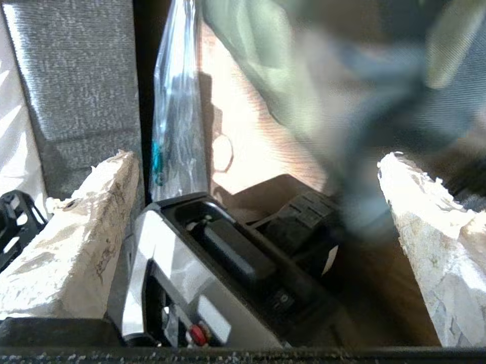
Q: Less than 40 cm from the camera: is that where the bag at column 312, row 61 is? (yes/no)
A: yes
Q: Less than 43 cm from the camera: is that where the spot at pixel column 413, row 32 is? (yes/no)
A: yes
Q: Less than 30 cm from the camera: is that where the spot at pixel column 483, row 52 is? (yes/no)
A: yes
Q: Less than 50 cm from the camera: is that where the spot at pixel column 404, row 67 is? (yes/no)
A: yes
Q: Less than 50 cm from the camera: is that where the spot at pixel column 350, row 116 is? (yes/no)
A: yes
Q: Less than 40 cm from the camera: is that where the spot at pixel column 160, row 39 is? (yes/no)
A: no
